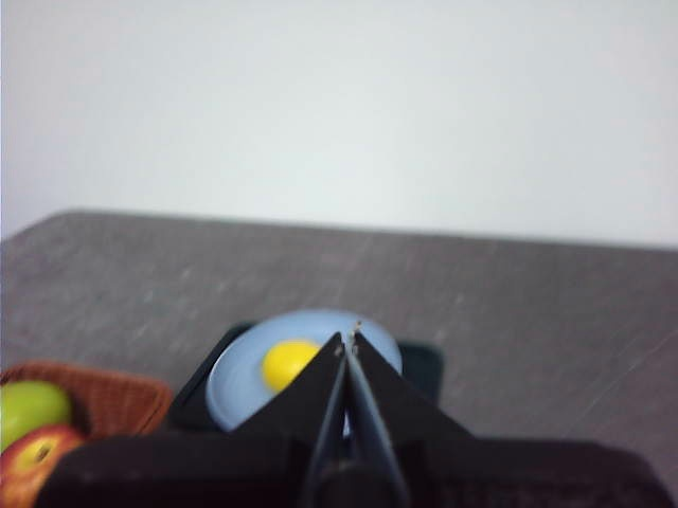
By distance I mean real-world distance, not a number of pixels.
Prompt: Measure point (x=501, y=388) to point (x=257, y=95), straight line.
Response: about 0.599 m

Prompt: Distance from camera: which is greater, point (x=477, y=392) or point (x=353, y=168)?
Response: point (x=353, y=168)

Prompt: Looking at this photo, is point (x=122, y=351) or point (x=658, y=452) farther from where the picture was taken?
Response: point (x=122, y=351)

Prompt: What's the range from the camera to point (x=631, y=333)?
Response: about 0.559 m

